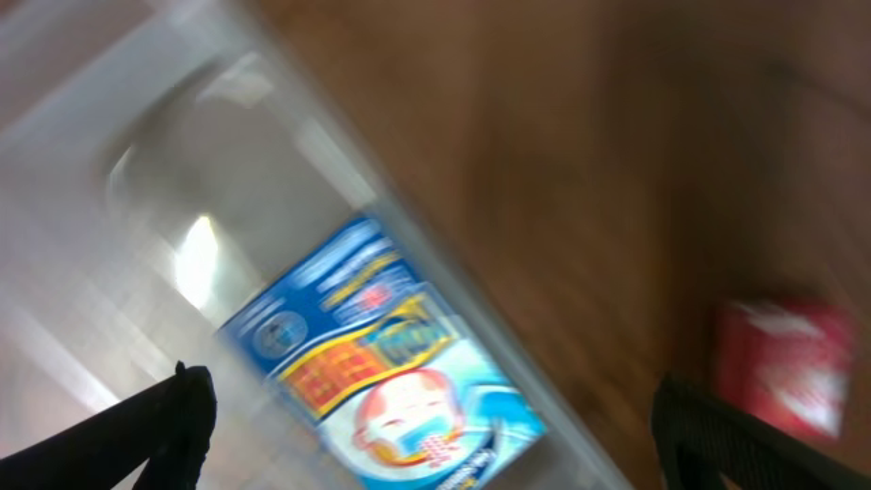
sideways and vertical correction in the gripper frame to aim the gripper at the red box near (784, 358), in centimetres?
The gripper should go 23.0 cm right and 11.6 cm down.
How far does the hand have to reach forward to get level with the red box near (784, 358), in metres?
Still 0.159 m.
